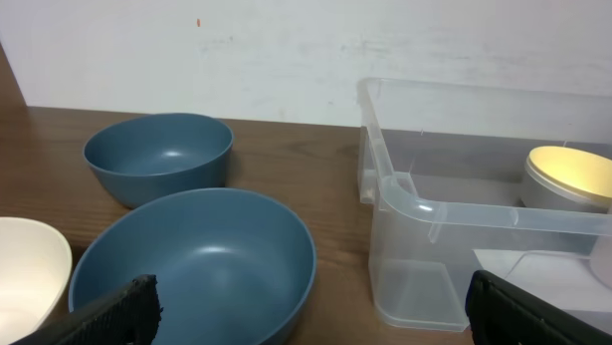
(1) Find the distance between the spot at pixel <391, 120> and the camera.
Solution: approximately 42.2 centimeters
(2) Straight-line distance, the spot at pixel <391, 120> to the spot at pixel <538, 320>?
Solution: approximately 37.4 centimeters
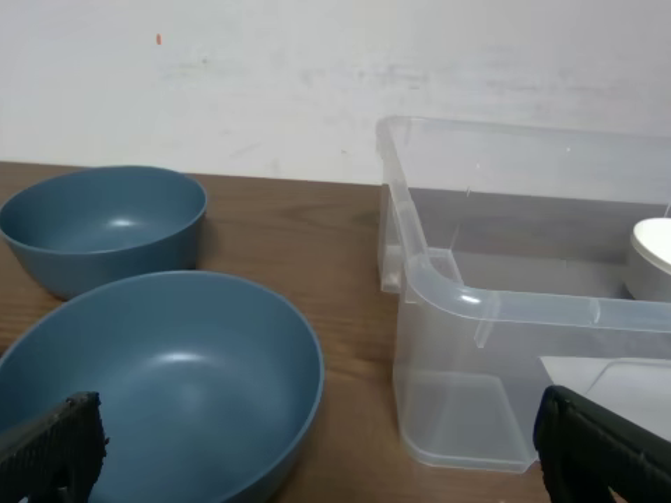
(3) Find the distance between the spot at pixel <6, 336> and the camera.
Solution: approximately 32.6 centimeters
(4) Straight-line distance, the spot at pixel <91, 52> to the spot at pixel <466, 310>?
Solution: approximately 54.4 centimeters
